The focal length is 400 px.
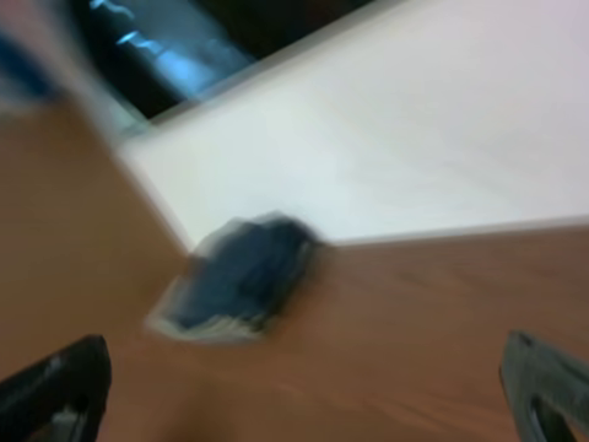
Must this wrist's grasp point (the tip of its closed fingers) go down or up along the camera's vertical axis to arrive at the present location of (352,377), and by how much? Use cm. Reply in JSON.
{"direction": "down", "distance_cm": 16.9}

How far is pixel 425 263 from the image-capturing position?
2.070 ft

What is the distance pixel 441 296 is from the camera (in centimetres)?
55.7

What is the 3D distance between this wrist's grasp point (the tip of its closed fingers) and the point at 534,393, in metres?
0.050

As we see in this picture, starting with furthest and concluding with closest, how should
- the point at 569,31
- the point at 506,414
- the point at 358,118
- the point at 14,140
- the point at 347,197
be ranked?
the point at 14,140, the point at 347,197, the point at 358,118, the point at 569,31, the point at 506,414

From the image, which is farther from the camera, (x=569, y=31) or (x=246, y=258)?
(x=246, y=258)

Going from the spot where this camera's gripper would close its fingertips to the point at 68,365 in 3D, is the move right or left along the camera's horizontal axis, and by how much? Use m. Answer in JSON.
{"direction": "left", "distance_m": 0.048}

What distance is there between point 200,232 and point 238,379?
0.549 meters

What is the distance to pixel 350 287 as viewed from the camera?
26.66 inches

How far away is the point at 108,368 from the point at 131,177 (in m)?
1.089

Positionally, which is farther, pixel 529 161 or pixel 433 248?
pixel 433 248

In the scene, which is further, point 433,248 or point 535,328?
point 433,248

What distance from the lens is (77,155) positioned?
101.3 centimetres

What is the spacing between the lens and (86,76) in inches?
38.81

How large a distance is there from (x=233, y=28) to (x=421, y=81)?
350 mm

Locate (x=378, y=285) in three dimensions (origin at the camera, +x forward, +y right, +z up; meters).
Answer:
(0.646, 0.137, -0.105)

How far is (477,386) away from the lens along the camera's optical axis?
1.388ft

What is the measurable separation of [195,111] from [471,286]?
2.015ft

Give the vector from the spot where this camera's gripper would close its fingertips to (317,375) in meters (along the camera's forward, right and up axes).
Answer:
(0.457, 0.030, -0.179)

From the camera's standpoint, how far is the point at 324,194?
767mm

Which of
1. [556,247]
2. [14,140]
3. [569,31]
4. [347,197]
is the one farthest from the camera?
[14,140]

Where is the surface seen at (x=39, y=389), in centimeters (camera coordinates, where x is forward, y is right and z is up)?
(7.3, -4.7, -3.1)

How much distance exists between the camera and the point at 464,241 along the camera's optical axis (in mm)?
628

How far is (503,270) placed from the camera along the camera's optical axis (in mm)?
537

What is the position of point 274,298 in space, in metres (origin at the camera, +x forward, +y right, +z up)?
(0.716, -0.036, -0.140)

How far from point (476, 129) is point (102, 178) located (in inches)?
35.76

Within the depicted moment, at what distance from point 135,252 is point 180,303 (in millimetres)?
372
